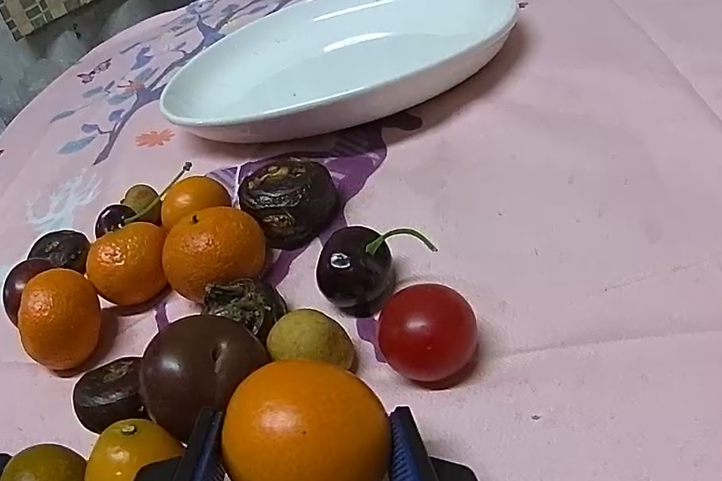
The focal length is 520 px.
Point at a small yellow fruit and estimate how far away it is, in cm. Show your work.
Position in the image: (306, 335)
Opposite edges: (269, 331), (351, 342)
Size in pixels = sqrt((351 - 269)^2 + (342 - 331)^2) = 83 px
Physical size: about 2.6 cm
Depth = focal length * physical size / size in pixels = 520 * 2.6 / 83 = 16.3 cm
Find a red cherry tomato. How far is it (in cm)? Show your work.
Position in the image: (427, 323)
Opposite edges: (378, 333), (476, 333)
Size in pixels = 476 - 378 = 98 px
Physical size: about 2.8 cm
Depth = focal length * physical size / size in pixels = 520 * 2.8 / 98 = 14.9 cm
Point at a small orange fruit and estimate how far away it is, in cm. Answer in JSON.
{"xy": [306, 429], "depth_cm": 10.1}
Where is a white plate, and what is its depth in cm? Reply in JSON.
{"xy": [353, 56], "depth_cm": 35.2}
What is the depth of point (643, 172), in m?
0.17
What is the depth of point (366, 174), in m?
0.24
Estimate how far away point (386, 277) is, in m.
0.18
